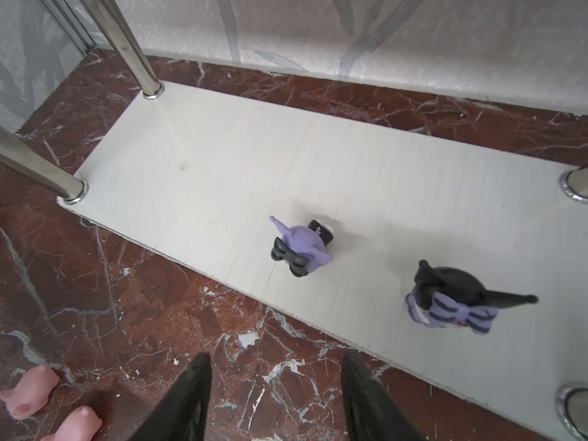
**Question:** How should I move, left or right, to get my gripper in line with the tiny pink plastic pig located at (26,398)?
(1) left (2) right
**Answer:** 1

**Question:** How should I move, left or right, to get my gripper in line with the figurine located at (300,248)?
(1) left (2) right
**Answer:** 2

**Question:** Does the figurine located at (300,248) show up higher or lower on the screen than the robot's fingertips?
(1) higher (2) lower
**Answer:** 1

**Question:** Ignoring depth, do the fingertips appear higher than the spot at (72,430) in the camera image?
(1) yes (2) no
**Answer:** 1

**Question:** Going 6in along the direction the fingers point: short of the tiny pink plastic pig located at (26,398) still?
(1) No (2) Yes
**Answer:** 1

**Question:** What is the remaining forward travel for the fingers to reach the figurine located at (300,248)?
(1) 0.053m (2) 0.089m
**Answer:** 2

